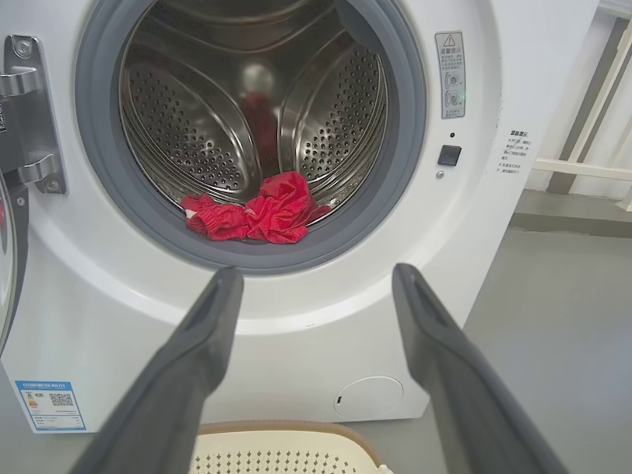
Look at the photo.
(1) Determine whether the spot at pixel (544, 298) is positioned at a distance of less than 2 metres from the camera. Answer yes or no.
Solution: yes
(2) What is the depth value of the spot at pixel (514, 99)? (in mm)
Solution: 351 millimetres
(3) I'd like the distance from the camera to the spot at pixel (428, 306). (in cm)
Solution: 8.2 centimetres
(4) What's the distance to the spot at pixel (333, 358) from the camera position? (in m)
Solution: 0.500 metres
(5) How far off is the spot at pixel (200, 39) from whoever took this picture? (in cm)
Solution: 57.1 centimetres
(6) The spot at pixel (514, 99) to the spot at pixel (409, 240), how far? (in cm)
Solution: 18.0 centimetres
